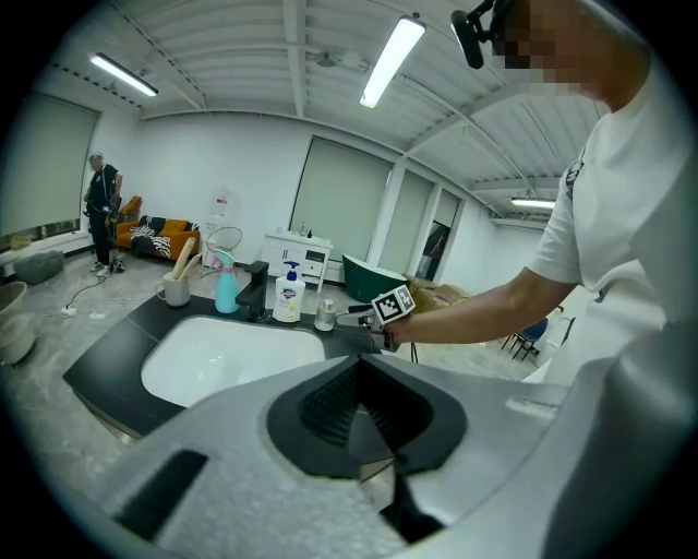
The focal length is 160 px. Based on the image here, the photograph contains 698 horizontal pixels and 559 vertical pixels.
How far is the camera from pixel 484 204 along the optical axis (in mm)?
3388

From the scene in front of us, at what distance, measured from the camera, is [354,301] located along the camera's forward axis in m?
2.69

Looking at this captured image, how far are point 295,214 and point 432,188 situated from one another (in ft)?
9.59

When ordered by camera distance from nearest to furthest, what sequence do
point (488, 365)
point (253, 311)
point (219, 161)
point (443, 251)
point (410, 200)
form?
point (253, 311)
point (488, 365)
point (219, 161)
point (410, 200)
point (443, 251)

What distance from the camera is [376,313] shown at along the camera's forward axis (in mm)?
392

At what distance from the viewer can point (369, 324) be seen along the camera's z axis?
425mm

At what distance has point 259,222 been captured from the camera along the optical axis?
254.4 cm

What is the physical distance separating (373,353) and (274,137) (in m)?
3.42

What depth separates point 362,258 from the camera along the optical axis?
130.14 inches

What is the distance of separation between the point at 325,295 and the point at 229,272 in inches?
87.01

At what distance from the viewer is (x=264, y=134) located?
6.867 ft

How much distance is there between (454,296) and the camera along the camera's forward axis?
261.1cm

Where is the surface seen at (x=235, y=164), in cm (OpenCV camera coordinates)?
(-200.8, -192.7, 213.1)

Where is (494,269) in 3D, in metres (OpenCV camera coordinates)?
(3.809, -0.209, 3.613)

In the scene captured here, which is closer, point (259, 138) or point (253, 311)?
point (253, 311)

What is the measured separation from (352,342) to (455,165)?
12.230 ft

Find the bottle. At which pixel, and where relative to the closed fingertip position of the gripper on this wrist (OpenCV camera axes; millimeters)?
(324,318), offset (-99, 81, 412)

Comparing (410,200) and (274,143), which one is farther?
(410,200)
